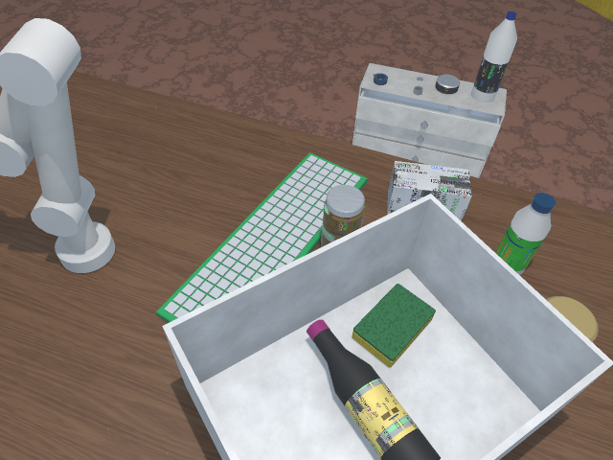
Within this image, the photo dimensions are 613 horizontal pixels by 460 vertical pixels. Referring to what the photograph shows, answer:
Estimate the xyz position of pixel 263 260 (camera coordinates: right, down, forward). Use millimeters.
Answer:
(-69, 49, 810)

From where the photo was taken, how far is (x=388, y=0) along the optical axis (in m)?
3.42

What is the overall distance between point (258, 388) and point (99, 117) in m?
0.70

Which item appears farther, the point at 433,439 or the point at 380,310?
the point at 380,310

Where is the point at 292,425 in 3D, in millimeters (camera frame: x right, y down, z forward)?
(-18, 258, 656)

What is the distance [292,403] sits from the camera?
67.4 cm

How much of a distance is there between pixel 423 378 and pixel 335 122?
6.541 feet

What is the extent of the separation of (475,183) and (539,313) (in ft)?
1.34

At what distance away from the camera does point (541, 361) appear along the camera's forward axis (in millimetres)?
636

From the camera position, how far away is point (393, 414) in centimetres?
61.0

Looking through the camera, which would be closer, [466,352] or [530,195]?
[466,352]

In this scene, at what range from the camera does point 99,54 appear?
2884 millimetres

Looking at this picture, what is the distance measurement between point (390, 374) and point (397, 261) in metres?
0.17

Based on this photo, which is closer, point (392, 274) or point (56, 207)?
point (56, 207)

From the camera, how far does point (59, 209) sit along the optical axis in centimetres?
69.4

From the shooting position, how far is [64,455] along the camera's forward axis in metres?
0.63

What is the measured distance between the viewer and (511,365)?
0.69m

